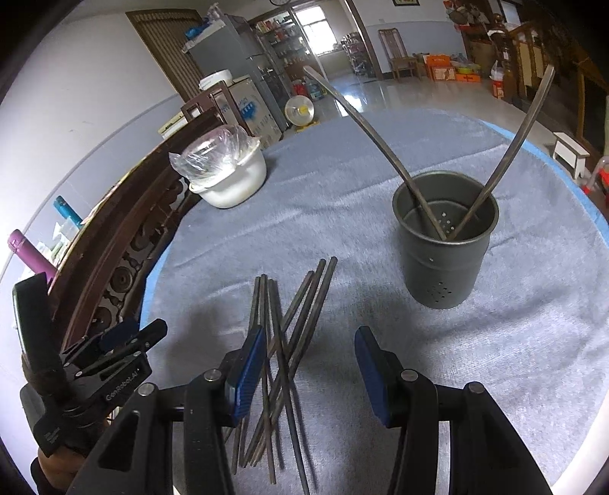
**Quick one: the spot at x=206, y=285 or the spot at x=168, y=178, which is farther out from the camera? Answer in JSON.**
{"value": "spot at x=168, y=178"}

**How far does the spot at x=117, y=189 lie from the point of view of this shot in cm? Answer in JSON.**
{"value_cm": 38.0}

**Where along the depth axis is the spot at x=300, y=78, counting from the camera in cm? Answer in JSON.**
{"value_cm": 304.4}

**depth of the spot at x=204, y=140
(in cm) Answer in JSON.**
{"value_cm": 37.5}

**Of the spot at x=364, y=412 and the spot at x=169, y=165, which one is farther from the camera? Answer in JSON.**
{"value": "spot at x=169, y=165"}

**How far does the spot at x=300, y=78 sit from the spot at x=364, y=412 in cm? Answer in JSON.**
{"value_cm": 445.2}

